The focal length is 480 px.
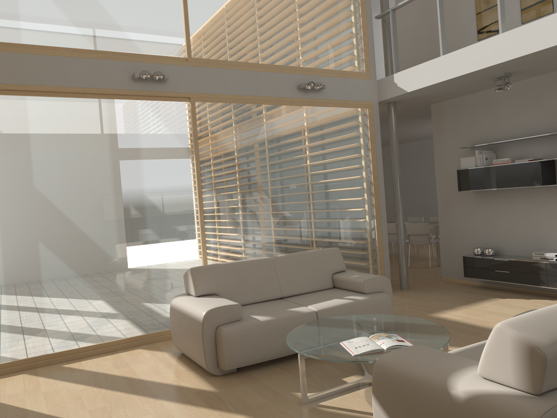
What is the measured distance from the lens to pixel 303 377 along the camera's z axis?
132 inches

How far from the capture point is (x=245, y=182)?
5744 mm

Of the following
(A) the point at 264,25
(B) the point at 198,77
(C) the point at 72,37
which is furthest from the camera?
(A) the point at 264,25

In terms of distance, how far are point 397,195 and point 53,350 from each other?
4.74 meters

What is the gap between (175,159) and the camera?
536 cm

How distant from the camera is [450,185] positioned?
23.6ft

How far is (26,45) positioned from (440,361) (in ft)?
15.0

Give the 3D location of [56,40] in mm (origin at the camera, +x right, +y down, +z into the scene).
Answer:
(-2199, -1672, 4774)

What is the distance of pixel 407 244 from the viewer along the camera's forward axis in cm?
1273

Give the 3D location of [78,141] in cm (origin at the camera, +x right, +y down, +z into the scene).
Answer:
(-202, -68, 485)

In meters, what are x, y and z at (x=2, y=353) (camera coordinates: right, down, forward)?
(-2.57, 1.34, 4.49)

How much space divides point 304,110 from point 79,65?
2.70m

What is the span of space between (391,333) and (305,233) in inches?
106

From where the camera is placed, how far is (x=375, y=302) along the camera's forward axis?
15.3ft

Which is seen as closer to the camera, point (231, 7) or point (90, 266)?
point (90, 266)

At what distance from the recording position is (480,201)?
6.76 m

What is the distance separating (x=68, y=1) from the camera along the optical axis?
4.84 meters

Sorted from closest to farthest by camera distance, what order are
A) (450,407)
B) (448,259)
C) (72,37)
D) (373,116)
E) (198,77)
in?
(450,407), (72,37), (198,77), (373,116), (448,259)

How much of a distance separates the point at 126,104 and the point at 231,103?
1216 millimetres

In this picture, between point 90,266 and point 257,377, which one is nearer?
point 257,377

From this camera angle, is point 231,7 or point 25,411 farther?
point 231,7

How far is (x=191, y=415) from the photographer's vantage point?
10.8ft

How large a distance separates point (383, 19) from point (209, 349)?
524 centimetres
